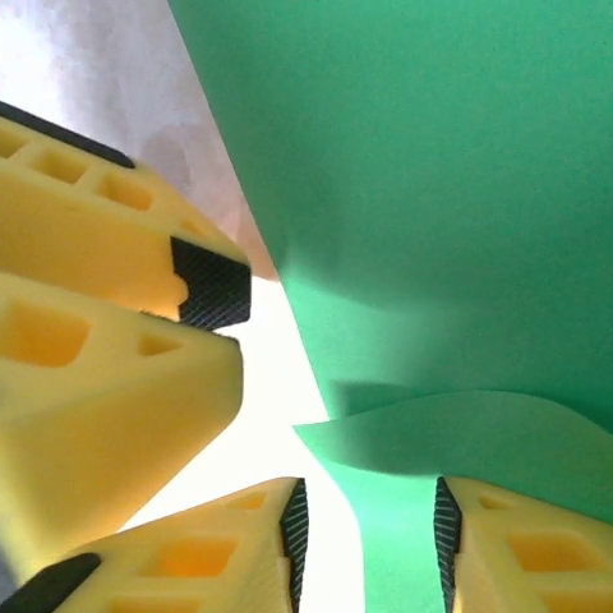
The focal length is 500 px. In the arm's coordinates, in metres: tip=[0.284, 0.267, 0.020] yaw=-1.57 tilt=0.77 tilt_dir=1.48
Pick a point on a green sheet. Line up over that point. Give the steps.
Green sheet: pixel (519, 194)
Spot straight below the gripper: (407, 476)
Error right in the image ~ 0.017 m
Error up in the image ~ 0.057 m
Image right, in the arm's axes = (cos(yaw), sin(yaw)) = (cos(-1.57), sin(-1.57)) = (0.001, -1.000)
Image up, in the arm's axes = (-sin(yaw), cos(yaw)) = (1.000, 0.001)
Move = error right * image right + error up * image up = 0.017 * (0.001, -1.000) + 0.057 * (1.000, 0.001) = (0.057, -0.017) m
New position = tip + move = (0.284, 0.267) + (0.057, -0.017) = (0.341, 0.250) m
Length of the move = sqrt(0.057**2 + (-0.017)**2) = 0.059 m
Lined up to begin with (within 0.02 m)? 0.059 >= 0.02, so no
